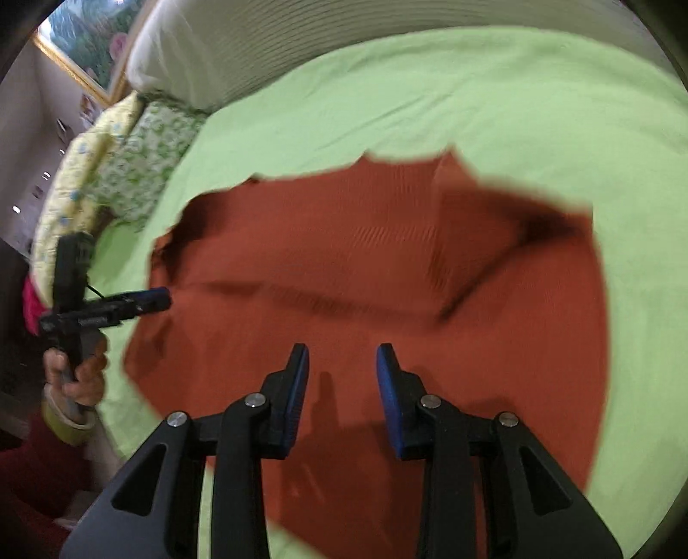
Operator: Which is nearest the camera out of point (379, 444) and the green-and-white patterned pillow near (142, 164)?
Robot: point (379, 444)
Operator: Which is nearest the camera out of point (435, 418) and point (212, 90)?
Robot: point (435, 418)
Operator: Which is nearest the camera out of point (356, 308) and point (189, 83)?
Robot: point (356, 308)
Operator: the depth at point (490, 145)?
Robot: 16.7 centimetres
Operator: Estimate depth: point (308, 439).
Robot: 16.6 centimetres
